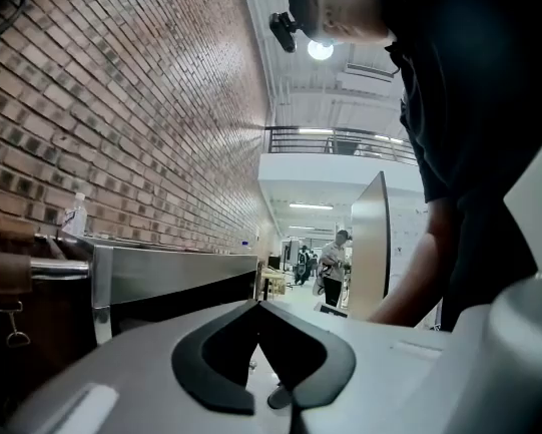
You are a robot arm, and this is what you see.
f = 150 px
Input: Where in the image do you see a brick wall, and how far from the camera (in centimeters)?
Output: (136, 124), 49 centimetres
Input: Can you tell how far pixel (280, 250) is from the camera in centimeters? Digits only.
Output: 555
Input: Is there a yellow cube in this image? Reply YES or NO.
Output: NO
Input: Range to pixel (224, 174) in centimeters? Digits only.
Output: 150
